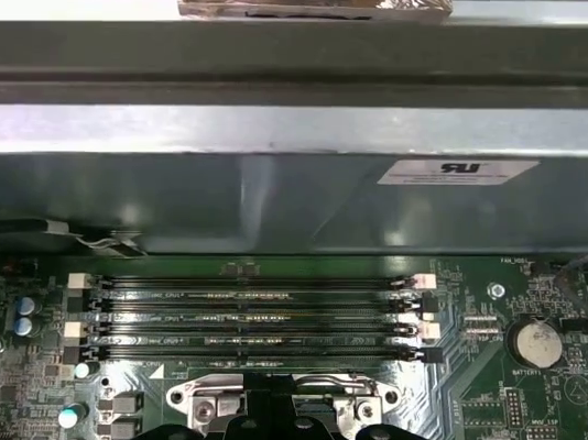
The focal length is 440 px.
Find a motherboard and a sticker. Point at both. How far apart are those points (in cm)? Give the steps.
Motherboard: at (53, 359), depth ≈ 19.6 cm
Sticker: at (409, 172), depth ≈ 9.9 cm
Gap across the image ≈ 14.3 cm
Depth gap = 19.6 - 9.9 = 9.7 cm
Total distance = √(gap across the image² + depth gap²) = √(14.3² + 9.7²) = 17.3 cm
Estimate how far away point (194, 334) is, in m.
0.20
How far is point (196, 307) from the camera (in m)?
0.20
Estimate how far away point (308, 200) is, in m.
0.12
